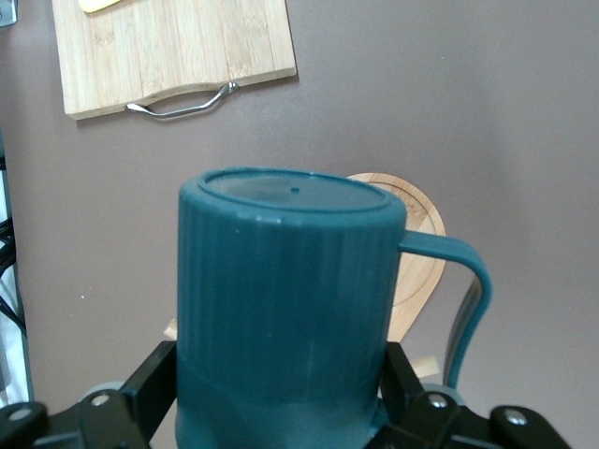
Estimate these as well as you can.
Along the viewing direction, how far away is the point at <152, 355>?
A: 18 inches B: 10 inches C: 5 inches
C
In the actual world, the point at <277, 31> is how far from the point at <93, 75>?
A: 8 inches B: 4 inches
A
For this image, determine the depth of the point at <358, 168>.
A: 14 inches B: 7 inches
A
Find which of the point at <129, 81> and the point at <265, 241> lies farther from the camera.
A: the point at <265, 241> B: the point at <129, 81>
B
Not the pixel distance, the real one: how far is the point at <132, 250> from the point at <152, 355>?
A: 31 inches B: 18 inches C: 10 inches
C
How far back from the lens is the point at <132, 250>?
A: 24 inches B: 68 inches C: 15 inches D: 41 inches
C
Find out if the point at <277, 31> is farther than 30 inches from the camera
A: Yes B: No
B
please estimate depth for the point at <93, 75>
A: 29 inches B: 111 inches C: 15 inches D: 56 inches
C
